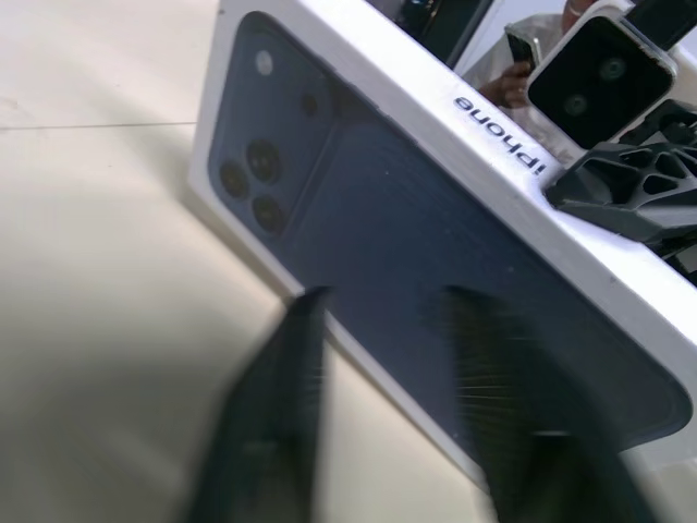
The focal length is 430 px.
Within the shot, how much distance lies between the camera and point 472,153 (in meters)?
0.12

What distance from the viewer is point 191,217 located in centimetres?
21.4

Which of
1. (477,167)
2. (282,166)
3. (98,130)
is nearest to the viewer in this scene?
(477,167)

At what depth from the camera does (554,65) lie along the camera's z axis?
0.17 meters

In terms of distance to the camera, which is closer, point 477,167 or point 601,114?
point 477,167

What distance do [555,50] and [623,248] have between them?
96 mm

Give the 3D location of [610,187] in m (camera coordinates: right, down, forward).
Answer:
(0.074, -0.021, 0.121)

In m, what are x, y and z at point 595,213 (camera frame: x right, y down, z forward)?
(0.068, -0.014, 0.118)

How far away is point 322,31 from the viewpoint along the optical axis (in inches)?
5.20

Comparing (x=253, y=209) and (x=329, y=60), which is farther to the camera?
(x=253, y=209)

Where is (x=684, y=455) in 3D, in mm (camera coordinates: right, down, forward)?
(101, 58, 127)

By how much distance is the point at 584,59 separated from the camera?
16.5cm

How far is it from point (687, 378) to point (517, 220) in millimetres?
61

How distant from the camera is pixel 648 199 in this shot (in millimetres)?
116

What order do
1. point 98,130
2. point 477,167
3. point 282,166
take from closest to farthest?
point 477,167
point 282,166
point 98,130

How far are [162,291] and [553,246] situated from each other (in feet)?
0.47

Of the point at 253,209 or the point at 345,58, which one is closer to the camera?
the point at 345,58

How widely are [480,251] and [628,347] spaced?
4.9 centimetres

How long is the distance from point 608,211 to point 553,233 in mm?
17

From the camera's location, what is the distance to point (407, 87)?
12.5 centimetres

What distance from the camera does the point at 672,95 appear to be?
0.601ft

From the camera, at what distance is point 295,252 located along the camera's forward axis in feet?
0.61

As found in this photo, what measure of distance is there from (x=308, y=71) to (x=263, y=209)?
0.07 meters
